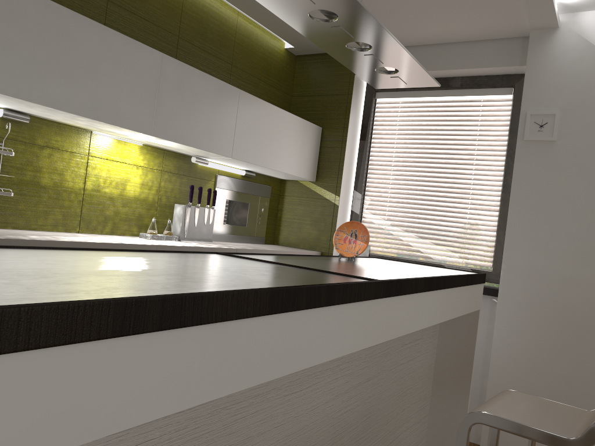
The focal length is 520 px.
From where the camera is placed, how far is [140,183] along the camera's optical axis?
3.03m

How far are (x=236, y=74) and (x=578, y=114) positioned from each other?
2227 mm

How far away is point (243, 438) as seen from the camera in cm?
137

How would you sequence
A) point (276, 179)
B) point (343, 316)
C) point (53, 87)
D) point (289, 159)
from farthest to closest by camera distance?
point (276, 179)
point (289, 159)
point (53, 87)
point (343, 316)

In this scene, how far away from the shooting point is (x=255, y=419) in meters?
1.41

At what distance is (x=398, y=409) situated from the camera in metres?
2.43

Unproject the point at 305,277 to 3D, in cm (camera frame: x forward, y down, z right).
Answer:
(140, 15, 2)

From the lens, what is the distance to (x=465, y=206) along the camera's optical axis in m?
3.69

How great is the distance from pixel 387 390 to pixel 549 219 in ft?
5.24

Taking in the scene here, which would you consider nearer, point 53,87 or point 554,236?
point 53,87

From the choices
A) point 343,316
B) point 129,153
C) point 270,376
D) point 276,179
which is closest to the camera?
point 270,376

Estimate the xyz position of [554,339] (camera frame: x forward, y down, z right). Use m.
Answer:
(3.05, 0.69, 1.52)

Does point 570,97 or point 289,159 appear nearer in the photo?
point 570,97

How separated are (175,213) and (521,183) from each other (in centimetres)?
216

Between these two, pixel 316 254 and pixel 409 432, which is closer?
pixel 409 432

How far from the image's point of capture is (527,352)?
3124 millimetres

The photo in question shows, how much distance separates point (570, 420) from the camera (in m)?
1.69

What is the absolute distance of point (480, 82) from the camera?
11.9 ft

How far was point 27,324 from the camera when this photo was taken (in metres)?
0.60

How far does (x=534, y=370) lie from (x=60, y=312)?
10.2ft

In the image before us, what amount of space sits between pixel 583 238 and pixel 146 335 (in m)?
2.94

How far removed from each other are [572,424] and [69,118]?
7.78ft

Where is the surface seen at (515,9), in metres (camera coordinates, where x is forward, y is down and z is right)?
(2.98, -1.24, 1.26)
